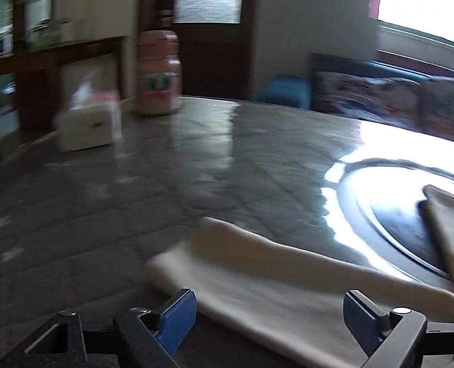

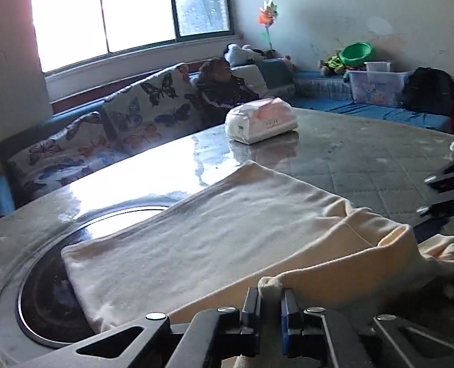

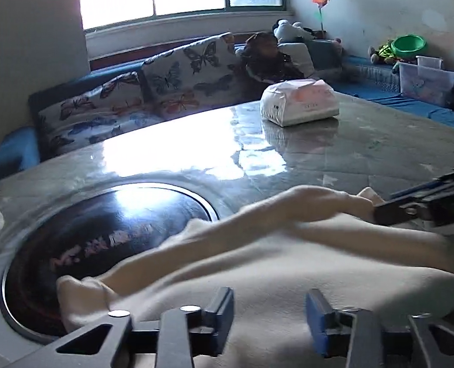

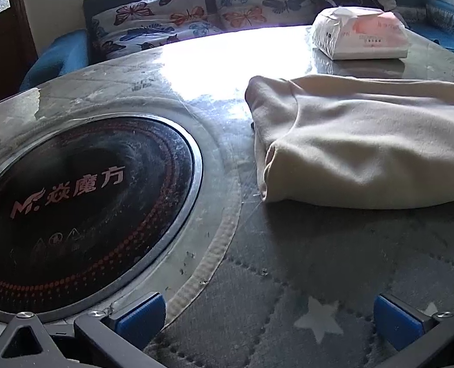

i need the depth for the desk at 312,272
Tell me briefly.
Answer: Depth: 17.4 centimetres.
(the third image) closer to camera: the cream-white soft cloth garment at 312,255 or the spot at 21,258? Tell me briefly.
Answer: the cream-white soft cloth garment at 312,255
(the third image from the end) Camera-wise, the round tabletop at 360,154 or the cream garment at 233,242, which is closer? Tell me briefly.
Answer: That would be the cream garment.
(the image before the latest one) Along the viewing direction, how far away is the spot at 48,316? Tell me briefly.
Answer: Estimated at 22.2 centimetres.
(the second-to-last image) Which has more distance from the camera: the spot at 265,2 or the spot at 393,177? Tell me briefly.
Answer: It would be the spot at 265,2.
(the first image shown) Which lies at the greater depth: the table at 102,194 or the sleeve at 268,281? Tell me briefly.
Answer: The table, by depth.
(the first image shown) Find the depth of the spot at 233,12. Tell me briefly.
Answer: Estimated at 220.4 centimetres.
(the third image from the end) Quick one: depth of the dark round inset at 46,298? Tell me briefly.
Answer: 29.0 centimetres from the camera.
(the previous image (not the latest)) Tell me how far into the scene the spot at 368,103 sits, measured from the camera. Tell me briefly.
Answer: I'd say 65.2 centimetres.
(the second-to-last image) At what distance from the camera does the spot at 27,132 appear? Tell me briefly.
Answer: Around 143.2 centimetres.
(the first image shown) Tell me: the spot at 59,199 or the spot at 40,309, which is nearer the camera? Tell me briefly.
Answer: Looks like the spot at 40,309.
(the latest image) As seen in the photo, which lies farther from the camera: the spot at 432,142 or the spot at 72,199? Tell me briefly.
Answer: The spot at 72,199, it's more distant.
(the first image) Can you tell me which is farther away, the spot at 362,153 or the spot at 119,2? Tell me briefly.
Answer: It's the spot at 119,2.
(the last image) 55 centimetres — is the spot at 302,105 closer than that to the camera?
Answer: Yes
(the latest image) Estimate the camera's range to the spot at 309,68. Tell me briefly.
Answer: Roughly 38.1 centimetres from the viewpoint.
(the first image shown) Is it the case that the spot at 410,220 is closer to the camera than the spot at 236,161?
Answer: Yes
